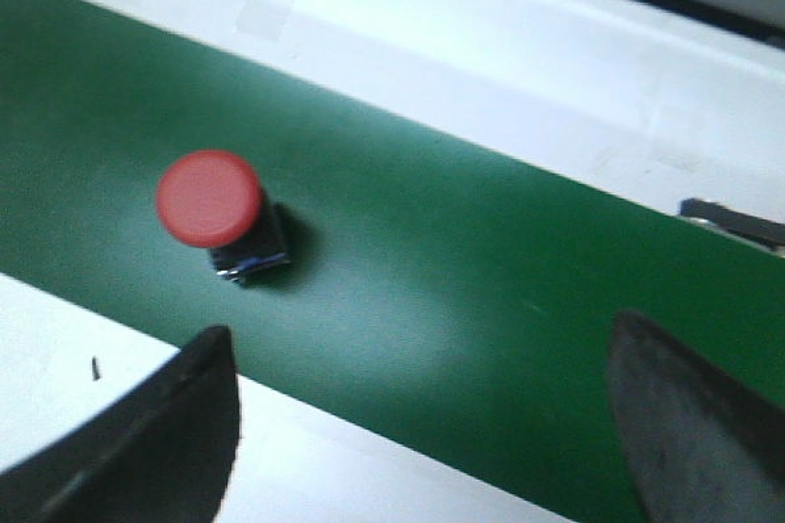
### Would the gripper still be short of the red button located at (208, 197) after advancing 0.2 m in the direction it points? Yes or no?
No

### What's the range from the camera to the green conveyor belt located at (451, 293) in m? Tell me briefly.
Somewhere near 0.296 m.

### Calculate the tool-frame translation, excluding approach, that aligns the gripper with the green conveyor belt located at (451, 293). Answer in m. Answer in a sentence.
You'd move 0.012 m right and 0.076 m down.

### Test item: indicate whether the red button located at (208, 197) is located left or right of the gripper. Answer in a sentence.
I'm going with left.

